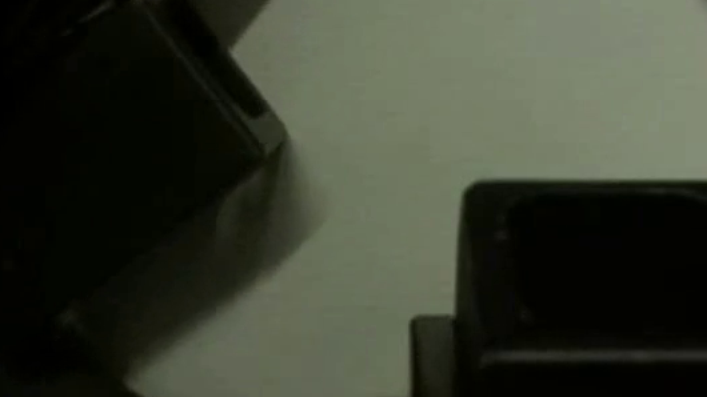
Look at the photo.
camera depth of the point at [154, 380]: 11.3 inches
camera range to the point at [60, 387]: 10.4 inches
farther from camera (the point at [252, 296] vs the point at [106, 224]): the point at [252, 296]
